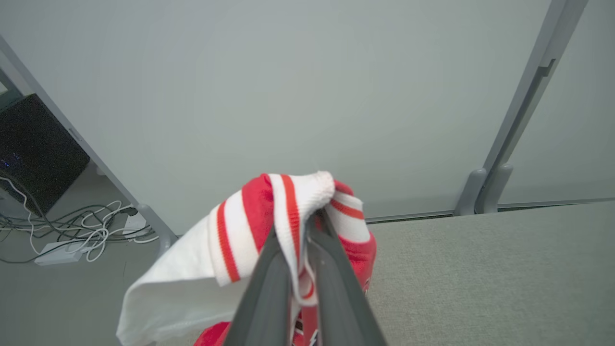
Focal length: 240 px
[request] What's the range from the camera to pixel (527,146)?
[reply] 563mm
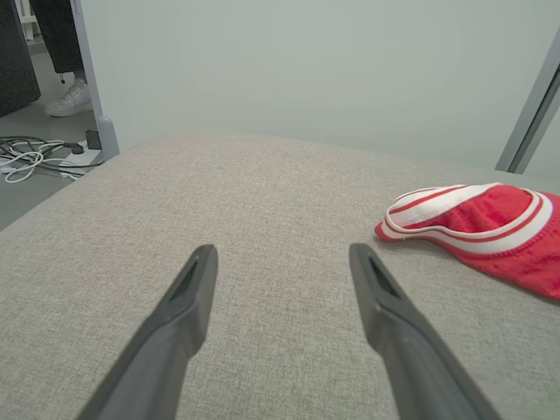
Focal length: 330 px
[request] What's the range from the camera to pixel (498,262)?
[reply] 239mm
